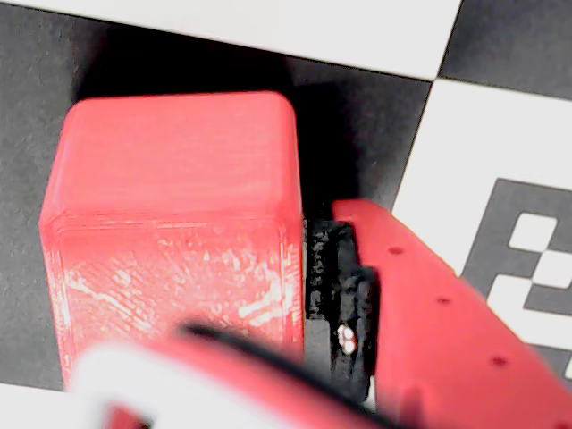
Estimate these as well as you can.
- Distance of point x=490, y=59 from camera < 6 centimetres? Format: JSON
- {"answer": false}
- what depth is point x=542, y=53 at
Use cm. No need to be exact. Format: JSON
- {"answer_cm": 11}
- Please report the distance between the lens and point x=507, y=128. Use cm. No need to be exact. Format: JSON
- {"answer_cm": 12}
